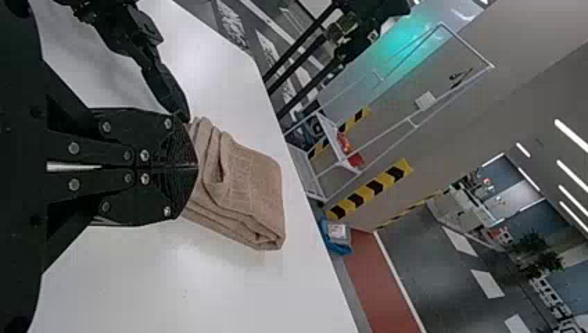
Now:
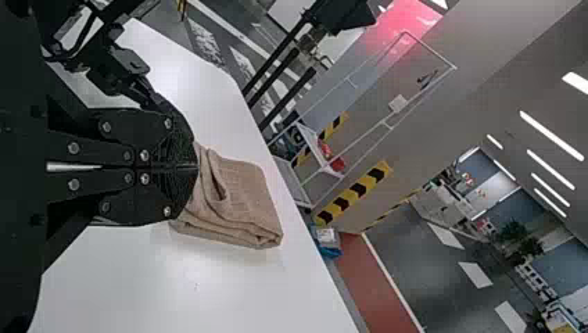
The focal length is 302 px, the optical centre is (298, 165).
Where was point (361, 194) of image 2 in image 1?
[377, 193]
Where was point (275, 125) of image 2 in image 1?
[294, 113]
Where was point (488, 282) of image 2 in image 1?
[500, 293]
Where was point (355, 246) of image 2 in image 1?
[366, 244]
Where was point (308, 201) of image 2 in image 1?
[322, 195]
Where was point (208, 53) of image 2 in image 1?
[233, 35]
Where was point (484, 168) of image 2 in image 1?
[507, 175]
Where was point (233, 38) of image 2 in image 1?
[260, 21]
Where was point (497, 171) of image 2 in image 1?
[520, 179]
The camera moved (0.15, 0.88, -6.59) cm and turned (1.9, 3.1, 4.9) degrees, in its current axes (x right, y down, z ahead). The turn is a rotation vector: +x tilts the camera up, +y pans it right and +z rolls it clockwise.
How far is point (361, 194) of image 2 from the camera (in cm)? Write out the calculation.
Match in image 1: (377, 193)
Lens distortion: small
Corrected for the turn = (377, 193) rotated by (-1.9, -3.1, -4.9) degrees = (363, 197)
Shift in y = 197 - 194 = 3 px, too small to triangulate
Estimated depth: about 244.8 cm
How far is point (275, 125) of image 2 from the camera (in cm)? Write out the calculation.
Match in image 1: (294, 113)
Lens distortion: small
Corrected for the turn = (294, 113) rotated by (-1.9, -3.1, -4.9) degrees = (274, 124)
Shift in x = 274 - 275 = -1 px, too small to triangulate
Estimated depth: about 328.3 cm
